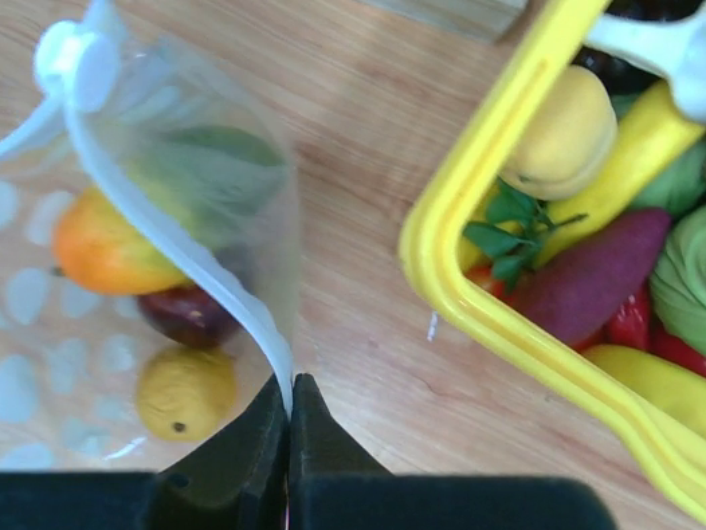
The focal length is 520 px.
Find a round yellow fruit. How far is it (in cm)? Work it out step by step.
Location: (187, 385)
Opposite edges: (137, 388), (235, 398)
Size in pixels = √((235 − 137)² + (398 − 388)²) = 99 px
True size ≈ 5.7 cm
Distance = focal length × true size / size in pixels = 520 × 5.7 / 99 = 29.9 cm
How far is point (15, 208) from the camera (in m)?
0.372
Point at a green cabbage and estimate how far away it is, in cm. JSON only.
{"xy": [699, 281], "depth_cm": 27.0}
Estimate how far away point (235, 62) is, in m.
0.372
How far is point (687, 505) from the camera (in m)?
0.157
